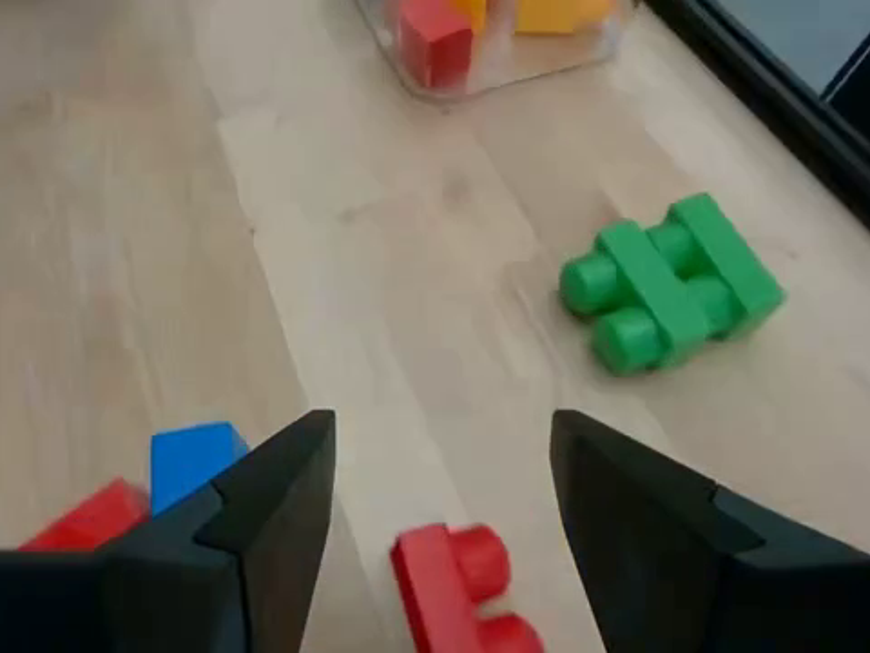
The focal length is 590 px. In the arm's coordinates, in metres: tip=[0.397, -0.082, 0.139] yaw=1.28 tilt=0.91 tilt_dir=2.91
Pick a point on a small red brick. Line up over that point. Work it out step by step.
Small red brick: at (457, 581)
Where the gripper would land: (445, 550)
Gap right in the picture ≈ 0.004 m
Gap up in the picture ≈ -0.010 m
Picture right, in the arm's axes = (cos(yaw), sin(yaw)) = (cos(1.28), sin(1.28)) = (0.287, 0.958)
Picture up, in the arm's axes = (-sin(yaw), cos(yaw)) = (-0.958, 0.287)
Move = gap right × picture right + gap up × picture up = 0.004 × (0.287, 0.958) + (-0.010) × (-0.958, 0.287) = (0.011, 0.001) m
Target = tip + move = (0.397, -0.082) + (0.011, 0.001) = (0.408, -0.081) m
Length of the move = √(0.011² + 0.001²) = 0.011 m
Lined up before the move (within 0.02 m)? 0.011 < 0.02, so yes
